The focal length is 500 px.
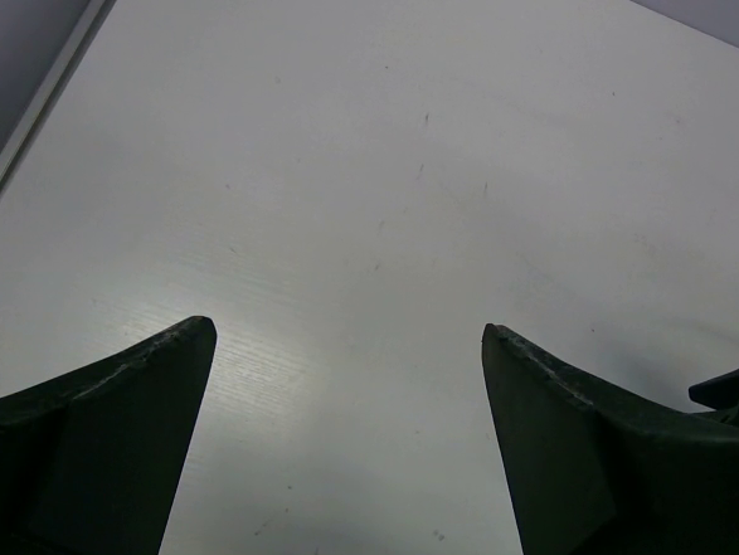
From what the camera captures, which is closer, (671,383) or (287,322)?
(287,322)

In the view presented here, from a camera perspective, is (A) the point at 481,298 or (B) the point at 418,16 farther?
(B) the point at 418,16

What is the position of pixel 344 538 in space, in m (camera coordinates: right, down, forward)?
(-0.018, 0.187, 0.353)

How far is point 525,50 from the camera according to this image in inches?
20.43

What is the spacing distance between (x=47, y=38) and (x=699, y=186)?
2.106ft

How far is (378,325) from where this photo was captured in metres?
0.401

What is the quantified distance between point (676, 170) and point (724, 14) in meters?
0.221

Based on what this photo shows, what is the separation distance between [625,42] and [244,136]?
0.444 metres

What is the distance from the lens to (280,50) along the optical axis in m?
0.451

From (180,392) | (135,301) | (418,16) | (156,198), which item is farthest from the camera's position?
(418,16)

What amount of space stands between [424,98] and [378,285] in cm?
19.3

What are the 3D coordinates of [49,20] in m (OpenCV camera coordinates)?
(-0.271, -0.217, 0.411)

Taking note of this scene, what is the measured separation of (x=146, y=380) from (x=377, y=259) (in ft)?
1.042

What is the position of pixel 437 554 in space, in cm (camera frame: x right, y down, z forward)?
(5.0, 20.5, 36.4)

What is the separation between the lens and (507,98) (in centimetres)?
49.5

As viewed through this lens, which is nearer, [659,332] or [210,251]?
[210,251]

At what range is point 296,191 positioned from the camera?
0.416 m

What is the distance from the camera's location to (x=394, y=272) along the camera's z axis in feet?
1.367

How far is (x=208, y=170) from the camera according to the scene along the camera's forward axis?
15.91 inches

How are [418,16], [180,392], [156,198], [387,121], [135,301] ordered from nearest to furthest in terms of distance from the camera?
[180,392], [135,301], [156,198], [387,121], [418,16]

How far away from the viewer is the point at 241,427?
357mm

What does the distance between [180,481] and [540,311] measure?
319 mm

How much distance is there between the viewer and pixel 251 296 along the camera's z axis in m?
0.384
